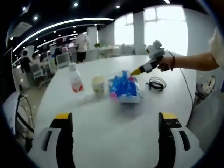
[request] Between pixel (130, 98) and the blue tissue pack at (124, 90), how far is it?
A) 9.7 in
B) 5.1 in
C) 1.4 in
D) 2.7 in
[reply] C
[request] i need the depth for the white table at (112, 129)
A) 25.9 in
B) 47.4 in
C) 14.2 in
D) 7.8 in
[reply] D
[request] Give the 3D distance separating the white table at (112, 129) and pixel (137, 59).
A) 39.2 in
B) 67.5 in
[reply] A
[request] How far is the blue tissue pack at (124, 90) from me, looking through this camera?
A) 10.0 in
B) 4.6 in
C) 1.0 in
D) 2.1 in
[reply] A
